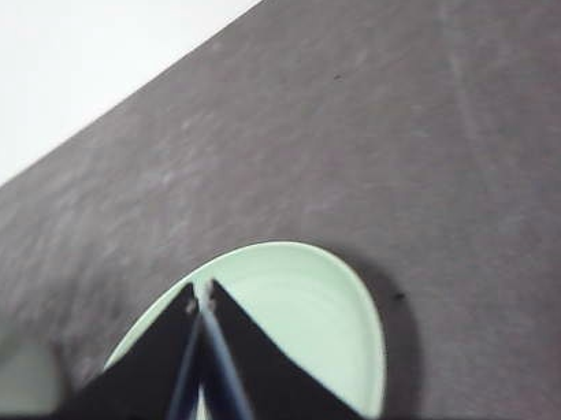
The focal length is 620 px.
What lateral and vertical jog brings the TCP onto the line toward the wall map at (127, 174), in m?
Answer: No wall map in view
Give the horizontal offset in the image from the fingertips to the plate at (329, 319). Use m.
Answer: right by 0.068
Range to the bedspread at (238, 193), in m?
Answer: Bedspread not found
